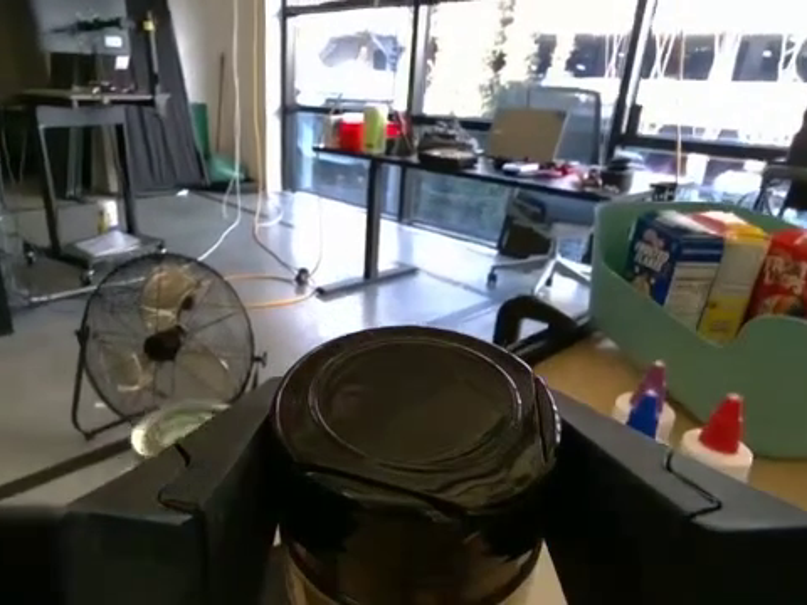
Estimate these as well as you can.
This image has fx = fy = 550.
> Am I right that the dark lid at <416, 420> is wider than 3.3 cm? (Y/N)
Y.
